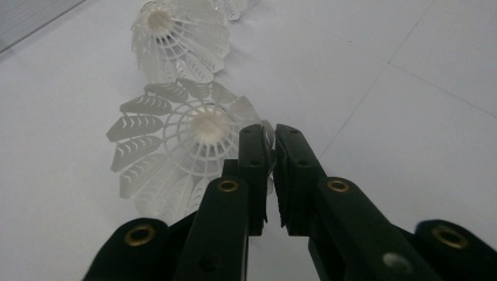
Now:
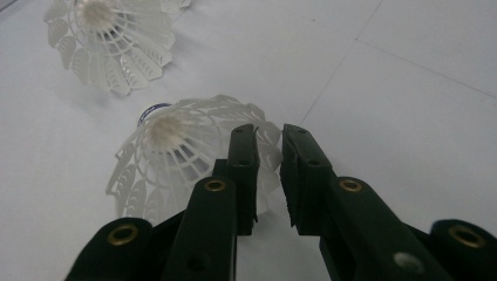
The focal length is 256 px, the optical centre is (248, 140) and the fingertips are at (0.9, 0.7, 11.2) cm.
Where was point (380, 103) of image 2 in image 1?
[407, 123]
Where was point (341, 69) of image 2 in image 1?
[374, 89]
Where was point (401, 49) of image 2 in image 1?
[429, 75]
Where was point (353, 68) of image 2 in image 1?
[384, 89]
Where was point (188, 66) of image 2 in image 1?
[236, 74]
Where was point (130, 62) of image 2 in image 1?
[184, 66]
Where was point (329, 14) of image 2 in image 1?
[365, 37]
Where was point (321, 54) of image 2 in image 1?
[356, 74]
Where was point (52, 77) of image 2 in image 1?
[122, 75]
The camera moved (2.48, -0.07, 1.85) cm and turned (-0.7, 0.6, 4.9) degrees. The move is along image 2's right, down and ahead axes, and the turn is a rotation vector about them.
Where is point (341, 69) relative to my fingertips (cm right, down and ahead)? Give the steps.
In image 1: (374, 89)
Lens distortion: small
Without the rotation = (374, 89) rotated by (0.7, -0.6, -4.9) degrees = (366, 76)
Shift in x = 366 - 341 = 25 px
Pixels from centre = 366 - 248 = 118 px
Depth = (focal length * move right - pixels from centre * move ahead) / shift = (256 * 2.48 - 118 * 1.85) / 25 = (634.88 - 218.3) / 25 = 416.58 / 25 = 16.7 cm
Right of the camera = (x - centre x) * depth / focal length = (341 - 248) * 16.7 / 256 = 6.1 cm
Down from the camera = (y - centre y) * depth / focal length = (69 - 140) * 16.7 / 256 = -4.6 cm
From the fingertips = (right, down, depth) - fingertips = (6.1, -4.6, 16.7) - (0.9, 0.7, 11.2) = (5.2, -5.3, 5.5) cm
Would closing now pinch that exact spot? no
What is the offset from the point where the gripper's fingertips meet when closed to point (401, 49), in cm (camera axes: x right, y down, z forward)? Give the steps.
In image 1: (429, 75)
Lens distortion: small
Without the rotation = (429, 75) rotated by (0.7, -0.6, -4.9) degrees = (419, 57)
Shift in x = 419 - 401 = 18 px
Pixels from centre = 419 - 248 = 171 px
Depth = (focal length * move right - pixels from centre * move ahead) / shift = (256 * 2.48 - 171 * 1.85) / 18 = (634.88 - 316.35) / 18 = 318.53 / 18 = 17.7 cm
Right of the camera: about 10.7 cm
Down from the camera: about -6.4 cm
From the fingertips = (right, down, depth) - fingertips = (10.7, -6.4, 17.7) - (0.9, 0.7, 11.2) = (9.8, -7.1, 6.5) cm
Would closing now pinch that exact spot? no
